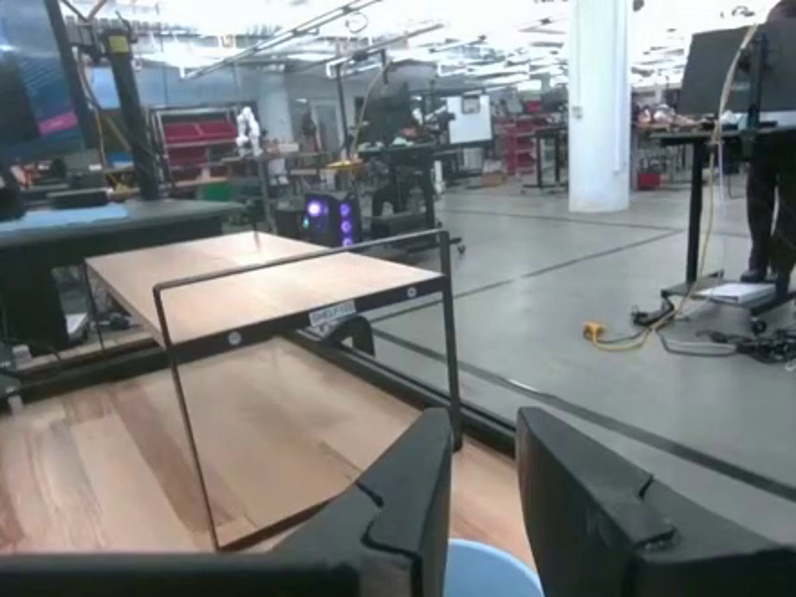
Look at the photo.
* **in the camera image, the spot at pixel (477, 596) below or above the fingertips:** below
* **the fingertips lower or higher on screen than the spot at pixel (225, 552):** higher
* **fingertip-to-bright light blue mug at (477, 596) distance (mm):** 156
